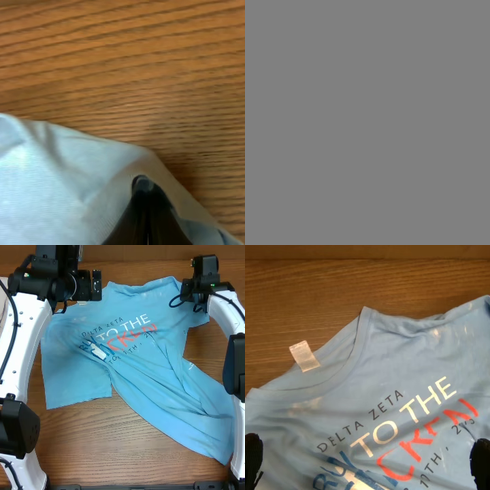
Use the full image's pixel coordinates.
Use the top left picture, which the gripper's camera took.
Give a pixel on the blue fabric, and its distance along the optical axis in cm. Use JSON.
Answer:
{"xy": [20, 177], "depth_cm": 12.5}

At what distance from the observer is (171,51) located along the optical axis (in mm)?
133

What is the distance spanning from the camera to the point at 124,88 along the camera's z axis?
0.133m

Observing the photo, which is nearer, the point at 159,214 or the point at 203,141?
the point at 159,214

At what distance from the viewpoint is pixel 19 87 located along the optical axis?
5.71 inches

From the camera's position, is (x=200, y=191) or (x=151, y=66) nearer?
(x=200, y=191)

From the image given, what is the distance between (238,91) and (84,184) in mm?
101

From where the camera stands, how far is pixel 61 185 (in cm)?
12.1

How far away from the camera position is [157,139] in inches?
4.81

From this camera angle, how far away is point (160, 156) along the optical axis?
0.120m

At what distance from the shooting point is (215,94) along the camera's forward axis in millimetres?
122

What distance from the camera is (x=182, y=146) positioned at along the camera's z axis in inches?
4.68

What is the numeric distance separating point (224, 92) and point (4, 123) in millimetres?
121

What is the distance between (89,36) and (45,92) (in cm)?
4.6

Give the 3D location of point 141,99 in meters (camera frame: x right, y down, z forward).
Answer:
(0.012, -0.013, 0.129)

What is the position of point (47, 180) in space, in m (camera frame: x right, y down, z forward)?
(-0.040, 0.031, 0.123)

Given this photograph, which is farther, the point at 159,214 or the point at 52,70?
the point at 52,70

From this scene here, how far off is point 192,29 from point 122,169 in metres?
0.096
